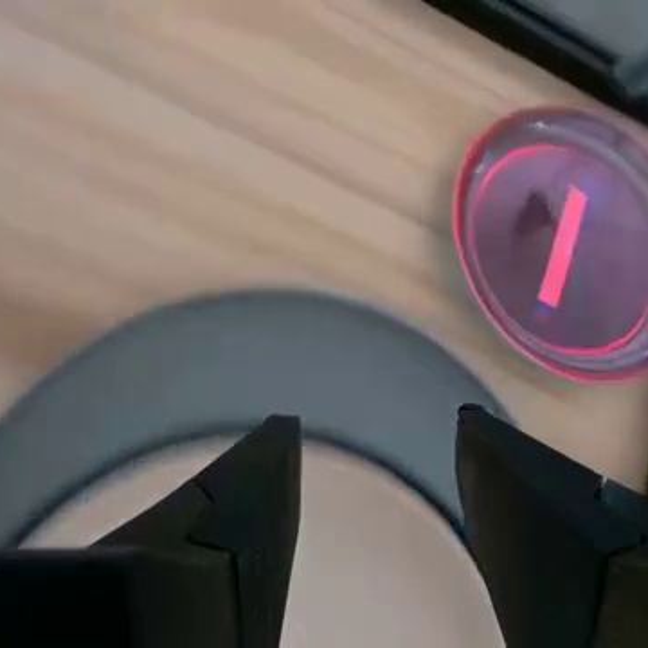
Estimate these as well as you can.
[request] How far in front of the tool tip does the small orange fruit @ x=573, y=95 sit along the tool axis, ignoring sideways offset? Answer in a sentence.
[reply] The camera can't see the small orange fruit from here.
